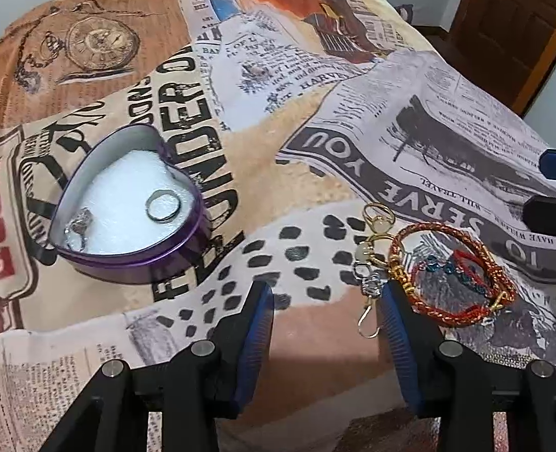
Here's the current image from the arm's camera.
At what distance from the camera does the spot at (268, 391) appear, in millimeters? The spot at (268, 391) sits about 108 mm away.
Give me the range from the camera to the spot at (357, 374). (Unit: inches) The camera is 4.3 in from the spot at (357, 374).
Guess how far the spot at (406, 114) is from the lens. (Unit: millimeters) Approximately 222 mm.
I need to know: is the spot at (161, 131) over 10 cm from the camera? Yes.
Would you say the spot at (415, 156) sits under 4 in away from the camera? No.
